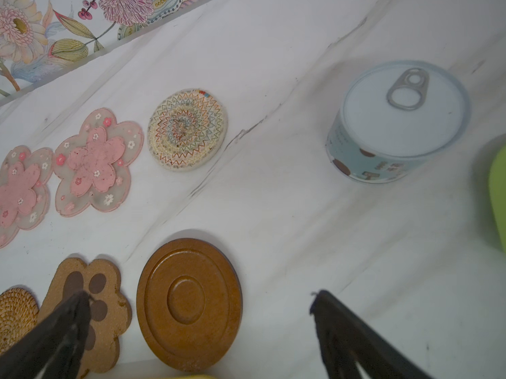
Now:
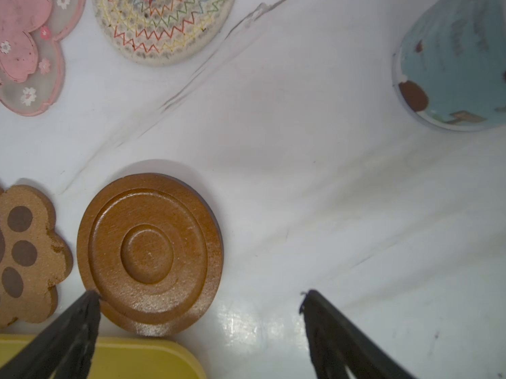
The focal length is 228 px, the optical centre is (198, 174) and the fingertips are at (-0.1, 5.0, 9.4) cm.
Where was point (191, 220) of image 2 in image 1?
[215, 268]
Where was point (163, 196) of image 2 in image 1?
[195, 252]
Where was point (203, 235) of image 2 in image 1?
[224, 278]
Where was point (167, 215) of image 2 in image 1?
[198, 266]
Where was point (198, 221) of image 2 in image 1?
[220, 268]
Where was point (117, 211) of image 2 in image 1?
[164, 268]
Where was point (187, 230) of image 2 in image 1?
[213, 276]
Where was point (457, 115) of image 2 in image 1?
[365, 174]
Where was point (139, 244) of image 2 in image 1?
[180, 293]
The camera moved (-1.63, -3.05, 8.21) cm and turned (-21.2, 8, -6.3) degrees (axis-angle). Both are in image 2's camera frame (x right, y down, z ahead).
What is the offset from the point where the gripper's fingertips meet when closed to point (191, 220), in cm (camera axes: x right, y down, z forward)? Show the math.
In image 1: (215, 268)
Lens distortion: small, but non-square pixels can throw off triangulation
Estimated depth ≈ 15.4 cm
Right of the camera ≈ -0.5 cm
Down from the camera ≈ 2.9 cm
From the fingertips = (right, down, depth) - fingertips = (-0.5, 2.9, 15.4) - (-0.1, 5.0, 9.4) = (-0.4, -2.1, 6.0) cm
Between the fingers? no
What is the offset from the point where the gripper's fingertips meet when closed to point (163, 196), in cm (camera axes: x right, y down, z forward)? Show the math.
In image 1: (195, 252)
Lens distortion: small, but non-square pixels can throw off triangulation
Estimated depth ≈ 15.6 cm
Right of the camera = (x - centre x) * depth / focal length = (163 - 198) * 15.6 / 228 = -2.4 cm
Down from the camera = (y - centre y) * depth / focal length = (196 - 174) * 15.6 / 228 = 1.5 cm
From the fingertips = (right, down, depth) - fingertips = (-2.4, 1.5, 15.6) - (-0.1, 5.0, 9.4) = (-2.3, -3.5, 6.2) cm
Between the fingers? no
